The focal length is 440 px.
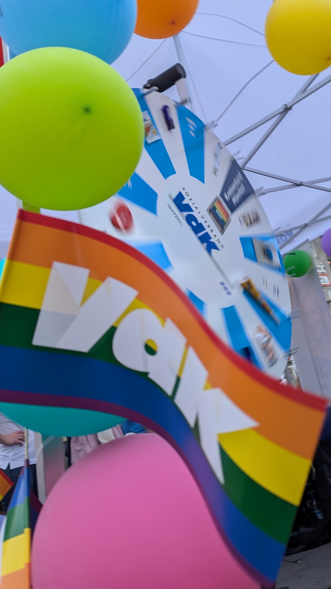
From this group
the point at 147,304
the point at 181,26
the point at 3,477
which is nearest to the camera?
the point at 147,304

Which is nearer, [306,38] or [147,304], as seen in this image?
[147,304]

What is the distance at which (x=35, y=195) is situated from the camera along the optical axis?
847 millimetres

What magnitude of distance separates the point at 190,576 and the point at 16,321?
603mm

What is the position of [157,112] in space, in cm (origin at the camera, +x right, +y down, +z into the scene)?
(-3, -65, 156)

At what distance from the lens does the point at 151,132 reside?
1.55 m

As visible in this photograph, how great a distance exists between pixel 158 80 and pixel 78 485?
1.86m

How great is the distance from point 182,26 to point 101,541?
188 cm

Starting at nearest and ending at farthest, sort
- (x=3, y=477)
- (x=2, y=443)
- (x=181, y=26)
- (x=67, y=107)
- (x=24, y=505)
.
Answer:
(x=67, y=107) → (x=24, y=505) → (x=3, y=477) → (x=181, y=26) → (x=2, y=443)

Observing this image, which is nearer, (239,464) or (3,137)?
(239,464)

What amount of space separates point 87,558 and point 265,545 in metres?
0.43

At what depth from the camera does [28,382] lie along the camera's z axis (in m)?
0.88

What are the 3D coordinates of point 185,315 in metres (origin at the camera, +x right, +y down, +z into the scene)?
(0.04, 0.04, 0.81)

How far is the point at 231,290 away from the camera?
5.32 feet

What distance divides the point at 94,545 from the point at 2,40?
4.49ft

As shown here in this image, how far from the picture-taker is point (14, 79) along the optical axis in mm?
780

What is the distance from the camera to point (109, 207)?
4.39 feet

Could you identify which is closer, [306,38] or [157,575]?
[157,575]

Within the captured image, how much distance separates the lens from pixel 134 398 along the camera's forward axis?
934 millimetres

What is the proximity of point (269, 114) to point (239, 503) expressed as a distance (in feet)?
9.91

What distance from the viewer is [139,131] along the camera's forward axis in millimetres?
884

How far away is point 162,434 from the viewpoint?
91 cm

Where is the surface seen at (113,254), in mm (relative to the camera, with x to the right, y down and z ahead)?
(-109, -84, 911)
